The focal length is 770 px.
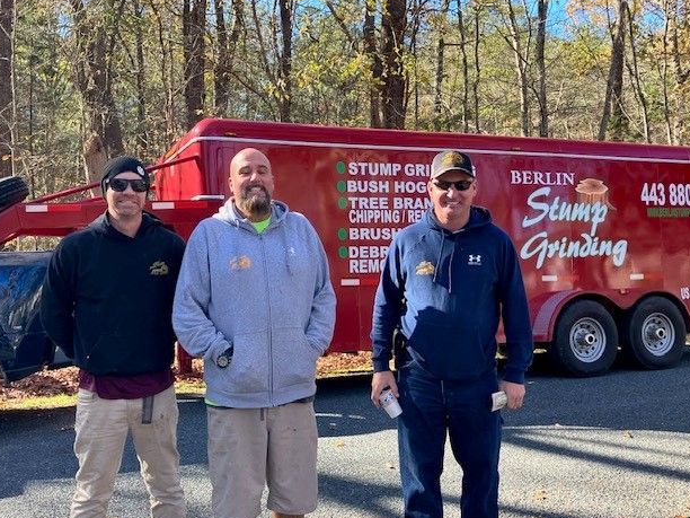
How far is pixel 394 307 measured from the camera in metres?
3.71

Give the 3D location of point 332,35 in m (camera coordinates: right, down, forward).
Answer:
(-0.32, -5.48, 18.92)

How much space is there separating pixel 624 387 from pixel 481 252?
19.7 ft

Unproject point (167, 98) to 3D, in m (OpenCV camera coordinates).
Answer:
(-4.22, -3.80, 18.28)

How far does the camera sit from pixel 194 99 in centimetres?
1758

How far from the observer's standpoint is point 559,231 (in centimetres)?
963

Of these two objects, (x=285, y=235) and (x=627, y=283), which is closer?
(x=285, y=235)

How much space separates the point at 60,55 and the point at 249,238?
15.3 meters

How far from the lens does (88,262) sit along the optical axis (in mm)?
3436

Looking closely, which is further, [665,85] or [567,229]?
[665,85]

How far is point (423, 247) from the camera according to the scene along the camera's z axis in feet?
11.6

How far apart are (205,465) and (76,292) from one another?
2623 millimetres

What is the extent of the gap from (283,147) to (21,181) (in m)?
2.70

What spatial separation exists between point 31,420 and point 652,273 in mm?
7751

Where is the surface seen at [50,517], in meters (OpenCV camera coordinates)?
(-1.80, 1.57, 4.68)

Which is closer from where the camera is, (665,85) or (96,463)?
(96,463)

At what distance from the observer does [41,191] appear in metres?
26.3

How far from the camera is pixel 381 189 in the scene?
874 centimetres

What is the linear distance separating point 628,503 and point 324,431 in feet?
9.64

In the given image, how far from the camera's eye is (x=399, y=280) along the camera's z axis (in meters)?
3.67

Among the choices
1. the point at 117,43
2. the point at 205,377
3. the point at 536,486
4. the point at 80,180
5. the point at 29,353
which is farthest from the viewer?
the point at 80,180

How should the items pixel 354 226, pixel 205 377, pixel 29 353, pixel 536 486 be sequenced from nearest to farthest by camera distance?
pixel 205 377 < pixel 536 486 < pixel 29 353 < pixel 354 226

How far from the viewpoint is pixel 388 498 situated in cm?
490
